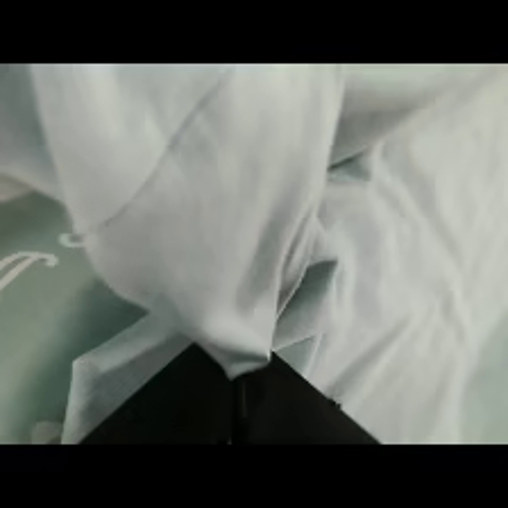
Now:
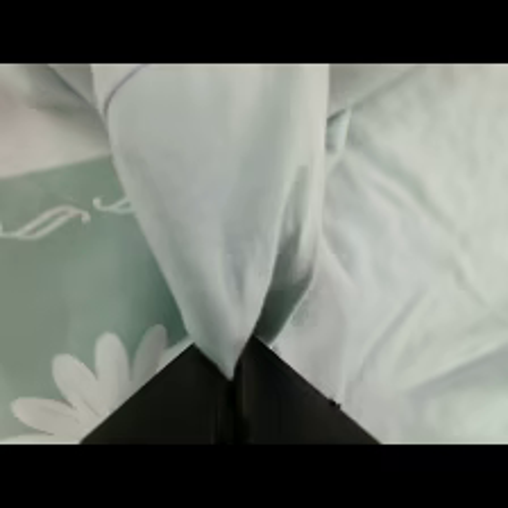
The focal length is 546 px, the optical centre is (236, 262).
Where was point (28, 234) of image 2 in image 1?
out of view
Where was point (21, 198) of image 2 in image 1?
out of view
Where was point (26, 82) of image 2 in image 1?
out of view
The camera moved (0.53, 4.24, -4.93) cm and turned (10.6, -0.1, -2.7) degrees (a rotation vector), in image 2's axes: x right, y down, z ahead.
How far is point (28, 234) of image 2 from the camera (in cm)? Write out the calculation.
In image 1: out of view, so can't triangulate
Depth ≈ 19.9 cm
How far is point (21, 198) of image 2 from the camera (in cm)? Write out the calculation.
In image 1: out of view, so can't triangulate
Depth ≈ 19.4 cm
